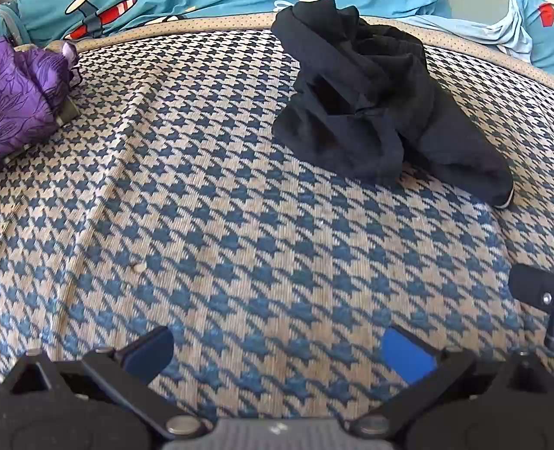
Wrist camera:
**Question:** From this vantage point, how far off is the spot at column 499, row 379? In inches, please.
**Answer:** 2.5 in

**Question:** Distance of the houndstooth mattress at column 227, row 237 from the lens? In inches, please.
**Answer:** 8.5 in

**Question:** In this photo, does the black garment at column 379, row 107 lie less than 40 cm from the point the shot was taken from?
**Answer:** Yes

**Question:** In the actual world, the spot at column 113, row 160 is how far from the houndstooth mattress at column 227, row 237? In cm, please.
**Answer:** 13.7 cm

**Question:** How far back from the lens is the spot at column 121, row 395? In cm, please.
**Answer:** 6.4 cm

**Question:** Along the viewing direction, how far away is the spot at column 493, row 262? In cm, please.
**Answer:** 19.8 cm

